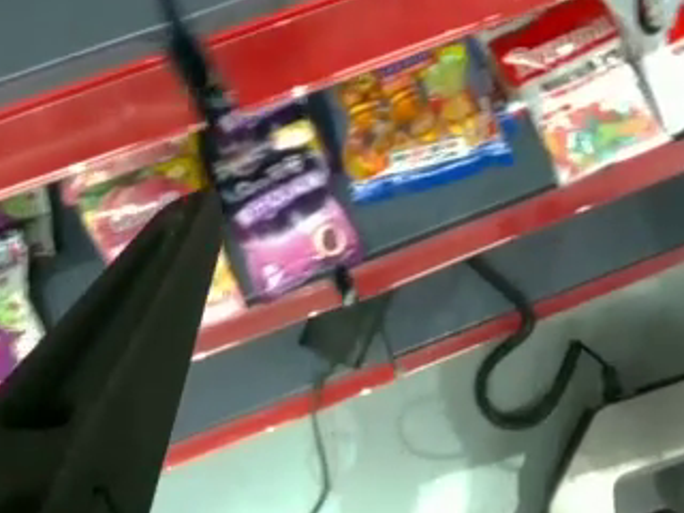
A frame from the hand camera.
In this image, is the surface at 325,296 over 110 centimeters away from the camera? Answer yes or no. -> no
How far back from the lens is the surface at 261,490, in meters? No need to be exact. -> ~1.12 meters
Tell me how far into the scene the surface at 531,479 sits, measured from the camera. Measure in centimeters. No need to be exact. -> ~108 centimeters
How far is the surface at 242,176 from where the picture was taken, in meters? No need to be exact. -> ~0.71 meters
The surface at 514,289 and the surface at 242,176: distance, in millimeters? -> ~499 millimeters
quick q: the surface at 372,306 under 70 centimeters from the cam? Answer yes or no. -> no
